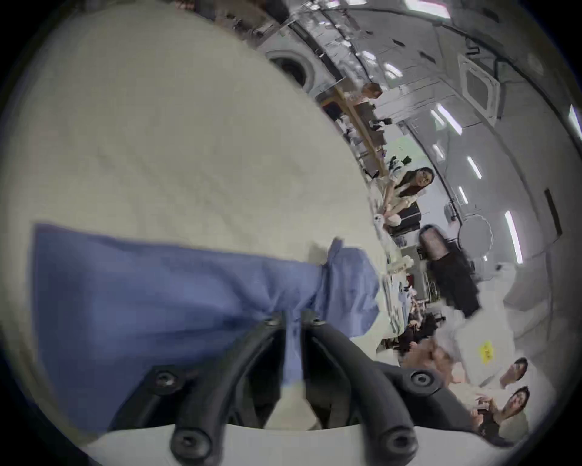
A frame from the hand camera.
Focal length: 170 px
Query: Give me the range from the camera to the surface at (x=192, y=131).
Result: 20.0 cm.
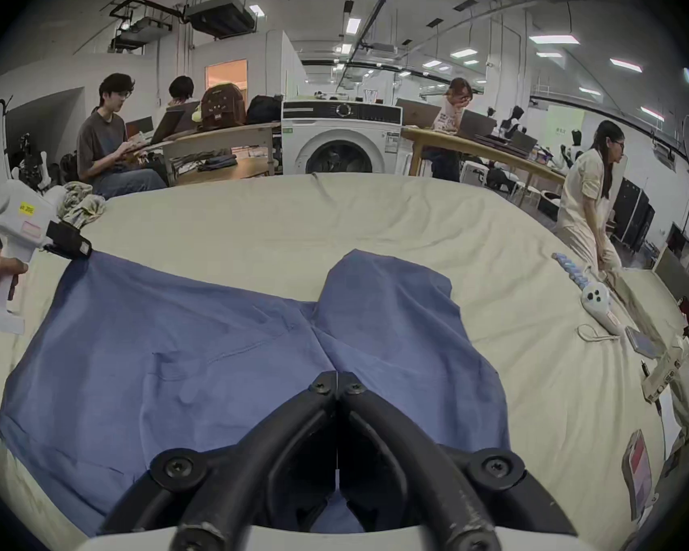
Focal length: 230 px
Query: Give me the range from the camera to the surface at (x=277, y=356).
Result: 19.3 cm.
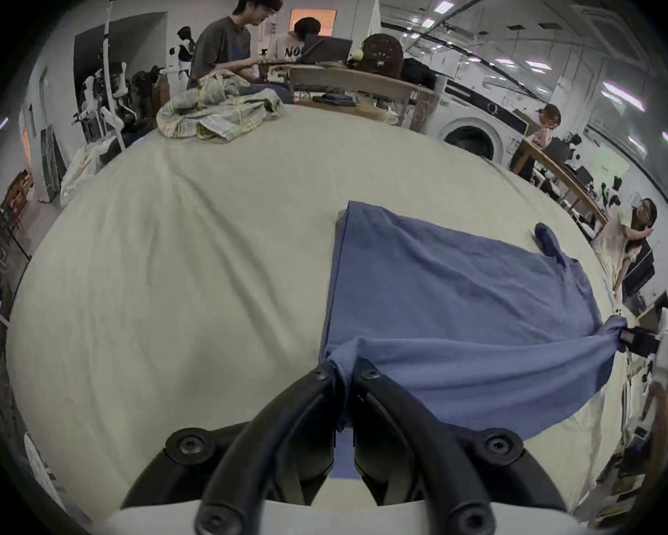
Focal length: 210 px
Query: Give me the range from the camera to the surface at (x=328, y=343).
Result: 17.4 cm.
